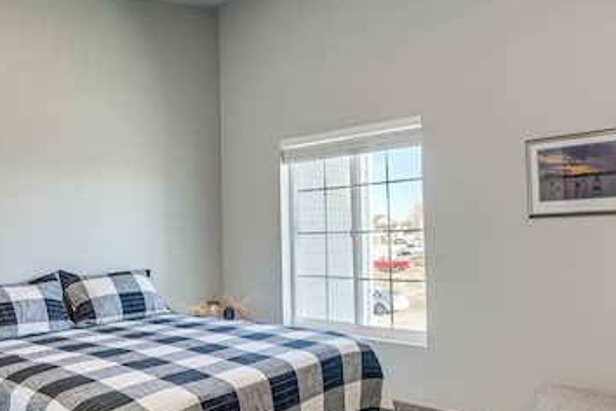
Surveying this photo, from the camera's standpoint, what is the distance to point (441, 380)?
3333mm

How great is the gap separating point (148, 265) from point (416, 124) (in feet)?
7.32

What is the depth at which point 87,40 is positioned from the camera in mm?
3984

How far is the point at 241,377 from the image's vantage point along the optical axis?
2286 millimetres

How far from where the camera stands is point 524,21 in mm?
3033

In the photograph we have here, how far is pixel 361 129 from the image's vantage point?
12.3 feet

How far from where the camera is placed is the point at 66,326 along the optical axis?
3.43 metres

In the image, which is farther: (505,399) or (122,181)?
(122,181)

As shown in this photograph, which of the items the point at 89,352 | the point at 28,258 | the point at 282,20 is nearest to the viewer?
the point at 89,352

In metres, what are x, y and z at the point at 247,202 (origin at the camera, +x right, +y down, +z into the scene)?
(-0.48, -0.02, 4.51)

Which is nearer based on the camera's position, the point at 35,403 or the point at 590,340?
the point at 35,403

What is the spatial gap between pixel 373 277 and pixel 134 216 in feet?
5.93

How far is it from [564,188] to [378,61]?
1.47 metres

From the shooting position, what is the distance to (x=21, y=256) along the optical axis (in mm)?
3589

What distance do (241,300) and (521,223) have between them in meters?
2.38

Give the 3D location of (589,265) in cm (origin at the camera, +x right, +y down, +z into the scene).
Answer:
(143, 31, 279)

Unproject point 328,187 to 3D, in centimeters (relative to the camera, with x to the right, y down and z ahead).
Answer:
(15, -13, 413)

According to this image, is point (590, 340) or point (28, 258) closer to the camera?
point (590, 340)

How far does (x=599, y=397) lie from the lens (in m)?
2.48

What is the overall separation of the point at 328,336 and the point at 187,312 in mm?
1826

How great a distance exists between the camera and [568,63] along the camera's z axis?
287 centimetres

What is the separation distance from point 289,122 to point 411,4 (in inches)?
48.4

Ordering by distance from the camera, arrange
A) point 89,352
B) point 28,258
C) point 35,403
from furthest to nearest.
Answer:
point 28,258 > point 89,352 > point 35,403
